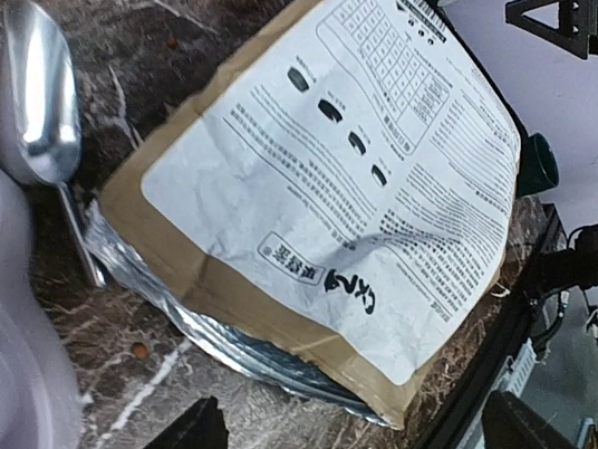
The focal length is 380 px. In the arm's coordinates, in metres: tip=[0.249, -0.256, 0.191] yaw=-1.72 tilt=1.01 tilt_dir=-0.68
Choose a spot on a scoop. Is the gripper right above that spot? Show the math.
Scoop: pixel (40, 134)
Spot straight below the gripper: (188, 381)
Gap right in the image ≈ -0.122 m
Gap up in the image ≈ 0.124 m
Image right, in the arm's axes = (cos(yaw), sin(yaw)) = (cos(-1.72), sin(-1.72)) = (-0.149, -0.989)
Image up, in the arm's axes = (-sin(yaw), cos(yaw)) = (0.989, -0.149)
Move = gap right × image right + gap up × image up = -0.122 × (-0.149, -0.989) + 0.124 × (0.989, -0.149) = (0.141, 0.102) m
Goal = tip + move = (0.249, -0.256) + (0.141, 0.102) = (0.390, -0.154) m
Length of the move = √(0.141² + 0.102²) = 0.174 m
Lined up (within 0.02 m)? 0.174 ≥ 0.02, so no
